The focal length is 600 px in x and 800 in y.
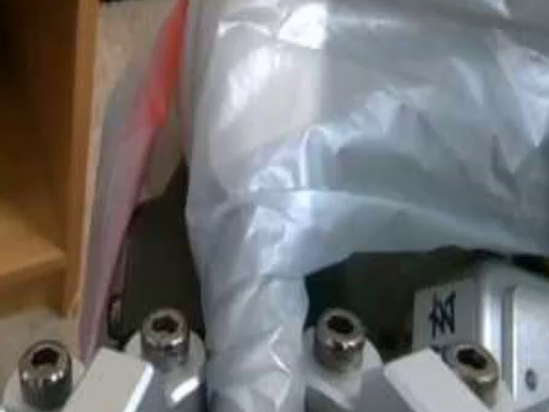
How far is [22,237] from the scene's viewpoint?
444 millimetres

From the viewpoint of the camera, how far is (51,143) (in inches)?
16.89

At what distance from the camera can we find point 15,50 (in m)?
0.495

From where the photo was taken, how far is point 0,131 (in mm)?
486

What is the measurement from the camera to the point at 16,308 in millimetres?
468

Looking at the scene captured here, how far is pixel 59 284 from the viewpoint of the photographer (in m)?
0.464

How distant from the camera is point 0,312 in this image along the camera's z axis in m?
0.465

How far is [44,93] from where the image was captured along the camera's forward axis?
1.399ft
